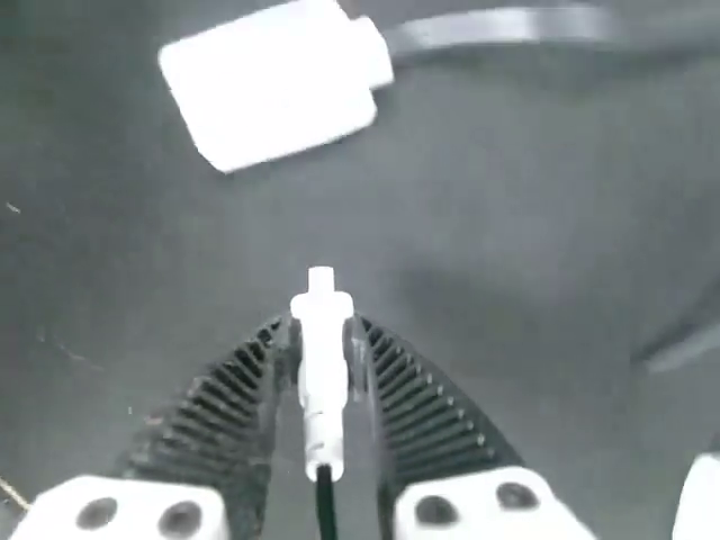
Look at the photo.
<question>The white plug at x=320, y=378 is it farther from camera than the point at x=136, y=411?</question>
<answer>nope</answer>
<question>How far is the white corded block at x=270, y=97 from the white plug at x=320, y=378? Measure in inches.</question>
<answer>3.0</answer>
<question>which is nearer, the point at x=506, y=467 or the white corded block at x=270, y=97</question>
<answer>point at x=506, y=467</answer>
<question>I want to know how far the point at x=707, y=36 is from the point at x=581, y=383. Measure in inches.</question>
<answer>4.9</answer>
